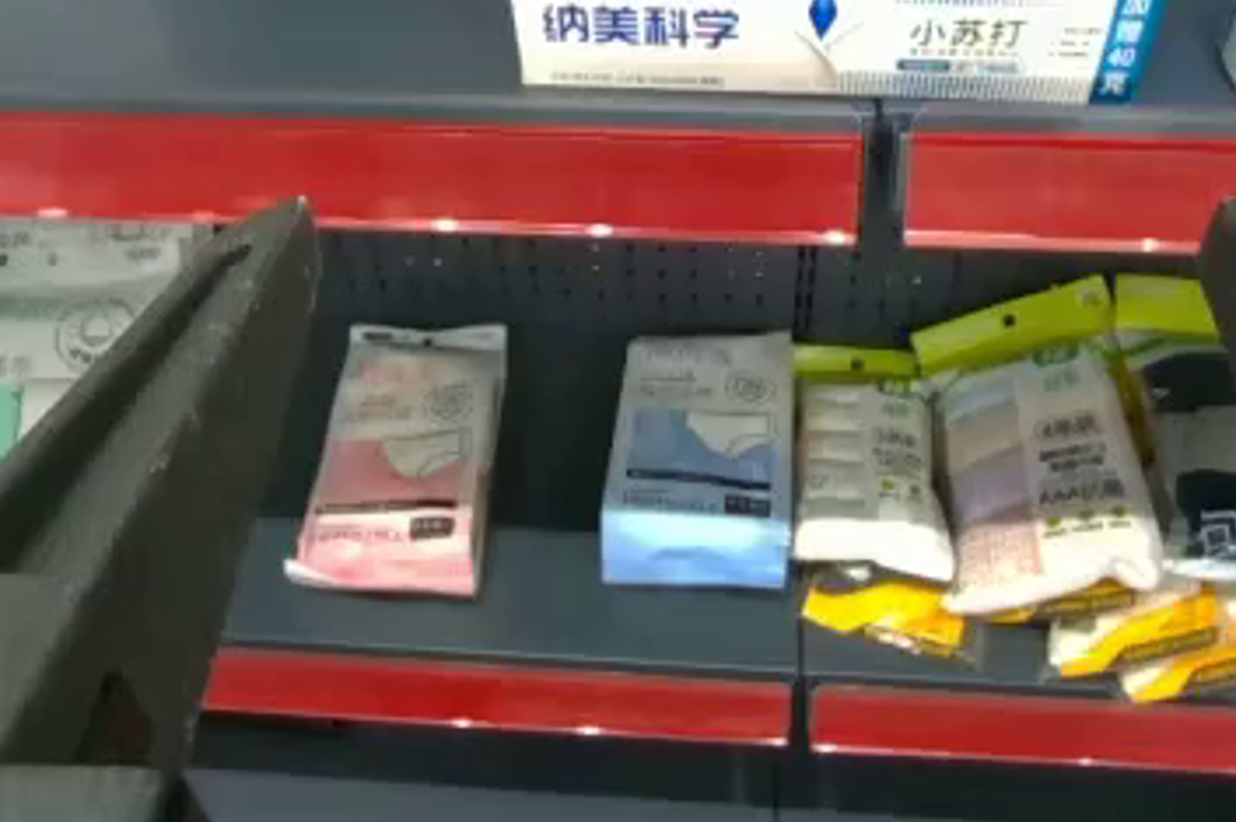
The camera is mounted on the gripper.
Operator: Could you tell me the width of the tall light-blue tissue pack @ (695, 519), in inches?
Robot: 4.6 inches
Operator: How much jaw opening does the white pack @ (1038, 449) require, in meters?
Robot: 0.116 meters
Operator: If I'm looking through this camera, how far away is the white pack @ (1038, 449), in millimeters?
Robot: 725 millimeters
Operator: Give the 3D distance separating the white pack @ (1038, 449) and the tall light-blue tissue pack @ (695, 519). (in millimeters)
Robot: 222 millimeters
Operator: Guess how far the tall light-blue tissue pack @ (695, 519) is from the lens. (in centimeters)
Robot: 72.2 centimeters
